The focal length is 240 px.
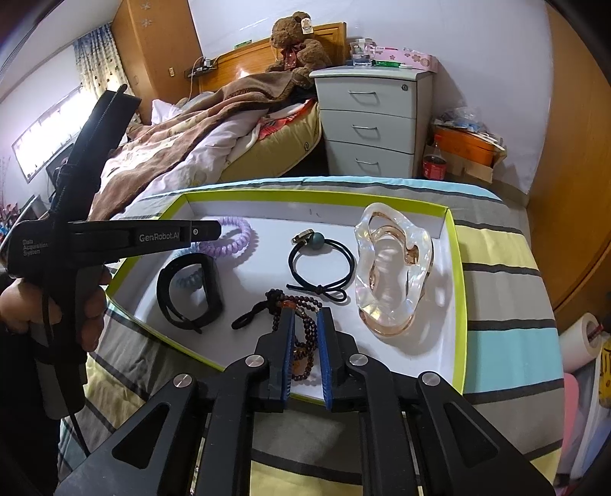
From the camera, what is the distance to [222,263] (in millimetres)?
201

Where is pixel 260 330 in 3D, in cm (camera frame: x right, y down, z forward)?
(-3.0, 5.1, 15.4)

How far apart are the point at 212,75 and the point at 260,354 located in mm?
2169

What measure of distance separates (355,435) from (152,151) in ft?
3.83

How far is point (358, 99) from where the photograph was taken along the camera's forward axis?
688 millimetres

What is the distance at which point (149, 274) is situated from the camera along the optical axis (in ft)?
0.68

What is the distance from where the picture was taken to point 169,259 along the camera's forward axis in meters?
0.22

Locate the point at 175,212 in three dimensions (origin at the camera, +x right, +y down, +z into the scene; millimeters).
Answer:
(-148, -50, 239)

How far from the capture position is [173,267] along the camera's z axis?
0.579 ft

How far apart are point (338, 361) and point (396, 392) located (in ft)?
0.08

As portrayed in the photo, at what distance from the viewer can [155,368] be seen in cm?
14.3

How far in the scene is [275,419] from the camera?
11.4 cm

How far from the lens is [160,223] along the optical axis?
0.351 feet

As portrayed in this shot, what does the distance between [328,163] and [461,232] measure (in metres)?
0.91

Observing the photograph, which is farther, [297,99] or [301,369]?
[297,99]

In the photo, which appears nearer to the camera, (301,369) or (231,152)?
(301,369)

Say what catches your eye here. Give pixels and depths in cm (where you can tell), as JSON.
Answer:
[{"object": "dark bead bracelet", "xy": [304, 343]}, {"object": "green-rimmed tray", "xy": [460, 305], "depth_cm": 11.0}, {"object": "pale blue coil tie", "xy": [187, 283]}, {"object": "round charm", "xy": [321, 267], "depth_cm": 18.1}]

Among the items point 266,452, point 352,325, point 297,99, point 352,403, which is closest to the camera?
point 352,403
